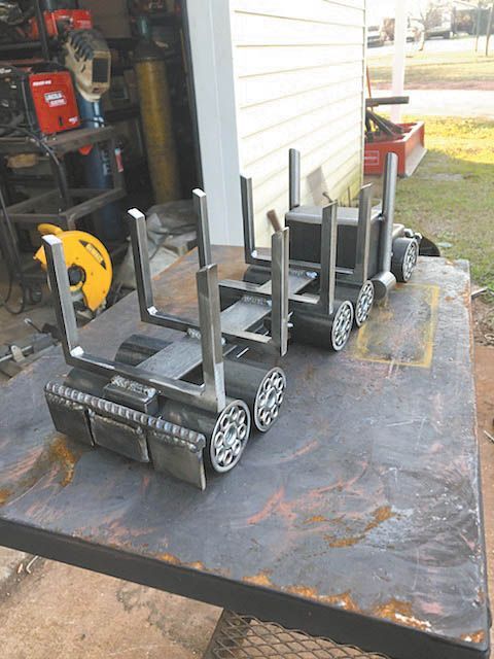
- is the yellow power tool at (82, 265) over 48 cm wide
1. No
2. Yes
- 1. No
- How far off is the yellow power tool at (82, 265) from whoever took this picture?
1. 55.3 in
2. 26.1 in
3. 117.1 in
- 3. 117.1 in
